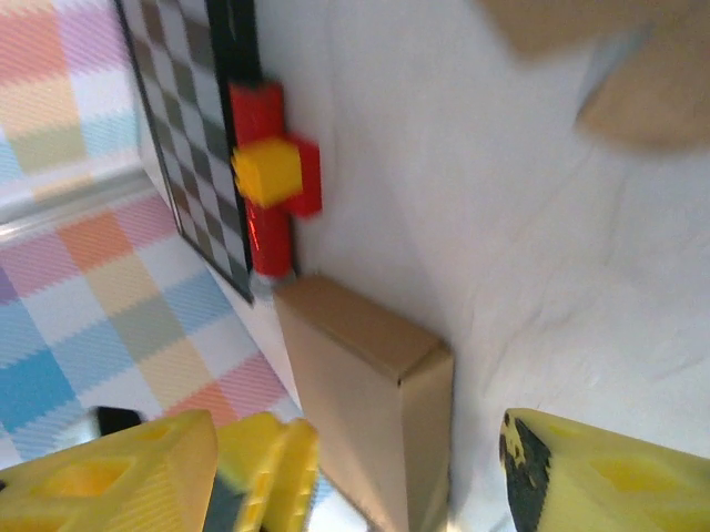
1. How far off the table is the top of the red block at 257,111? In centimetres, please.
It reaches 3.9 cm.
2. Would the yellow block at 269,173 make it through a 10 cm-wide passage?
yes
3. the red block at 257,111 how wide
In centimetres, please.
Just about 3.9 cm.
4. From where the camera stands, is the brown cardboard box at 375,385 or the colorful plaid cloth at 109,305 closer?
The nearer one is the brown cardboard box.
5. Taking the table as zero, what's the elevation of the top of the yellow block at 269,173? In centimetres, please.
It reaches 5.9 cm.
